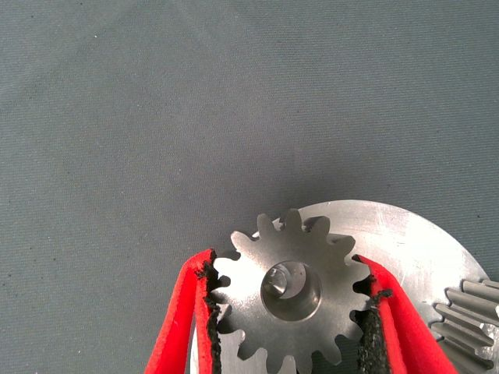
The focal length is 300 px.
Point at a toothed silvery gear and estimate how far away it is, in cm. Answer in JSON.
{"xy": [290, 295], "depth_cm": 8.4}
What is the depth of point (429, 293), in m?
0.126
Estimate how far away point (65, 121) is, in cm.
13.8
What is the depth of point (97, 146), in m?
0.137
